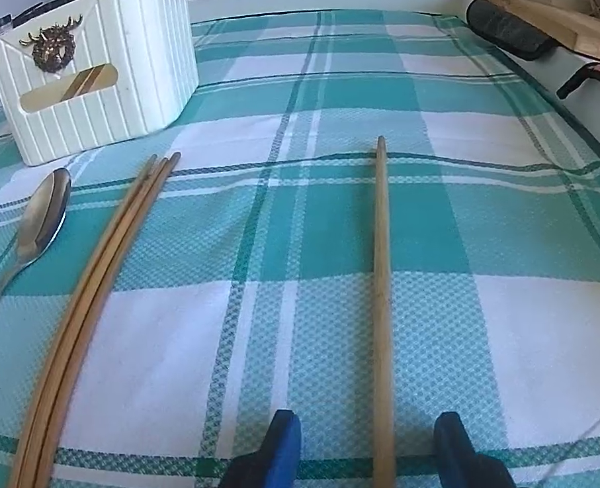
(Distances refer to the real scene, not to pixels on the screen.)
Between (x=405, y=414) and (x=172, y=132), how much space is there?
0.861 feet

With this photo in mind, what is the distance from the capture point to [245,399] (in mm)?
129

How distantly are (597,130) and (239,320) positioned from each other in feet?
0.863

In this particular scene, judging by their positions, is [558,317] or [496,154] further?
[496,154]

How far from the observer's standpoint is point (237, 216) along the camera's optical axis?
0.674ft

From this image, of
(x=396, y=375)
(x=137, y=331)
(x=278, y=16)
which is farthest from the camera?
(x=278, y=16)

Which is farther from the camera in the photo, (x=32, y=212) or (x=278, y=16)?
(x=278, y=16)

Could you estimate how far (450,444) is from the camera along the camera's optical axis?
89 millimetres

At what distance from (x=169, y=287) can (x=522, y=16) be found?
42.8 centimetres

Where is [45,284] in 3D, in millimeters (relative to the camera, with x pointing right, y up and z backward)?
(-136, -15, -185)

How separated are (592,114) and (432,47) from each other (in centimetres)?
25.6

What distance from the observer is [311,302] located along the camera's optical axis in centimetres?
15.9

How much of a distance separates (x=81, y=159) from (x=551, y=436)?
343 millimetres

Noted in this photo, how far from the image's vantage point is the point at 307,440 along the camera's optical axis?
0.381ft

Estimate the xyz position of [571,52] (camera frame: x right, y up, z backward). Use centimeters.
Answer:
(20.8, 17.0, -25.2)

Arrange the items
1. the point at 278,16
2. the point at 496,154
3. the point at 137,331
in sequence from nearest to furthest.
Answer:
the point at 137,331 → the point at 496,154 → the point at 278,16

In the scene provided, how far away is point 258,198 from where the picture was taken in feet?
0.704

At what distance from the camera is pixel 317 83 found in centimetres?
34.2

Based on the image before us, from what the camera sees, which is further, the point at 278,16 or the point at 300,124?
the point at 278,16

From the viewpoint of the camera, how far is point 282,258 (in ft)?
0.586

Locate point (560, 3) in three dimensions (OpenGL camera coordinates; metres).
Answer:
(0.474, 0.509, -0.581)

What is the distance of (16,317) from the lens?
6.68 inches

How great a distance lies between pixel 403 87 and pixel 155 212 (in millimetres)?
227
